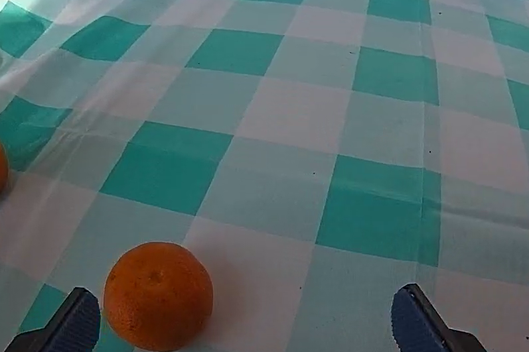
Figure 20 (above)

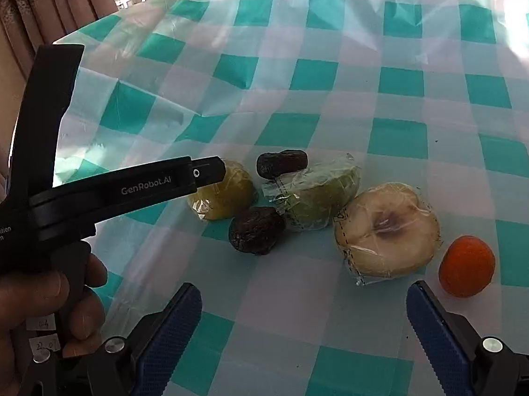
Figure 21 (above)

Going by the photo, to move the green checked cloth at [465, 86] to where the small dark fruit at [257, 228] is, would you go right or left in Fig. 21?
left
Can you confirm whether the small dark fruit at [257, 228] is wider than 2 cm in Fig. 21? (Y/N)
Y
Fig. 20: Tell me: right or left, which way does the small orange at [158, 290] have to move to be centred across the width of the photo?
right
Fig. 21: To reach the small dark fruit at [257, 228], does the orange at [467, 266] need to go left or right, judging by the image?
left
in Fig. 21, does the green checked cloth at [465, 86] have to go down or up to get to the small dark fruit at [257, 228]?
down
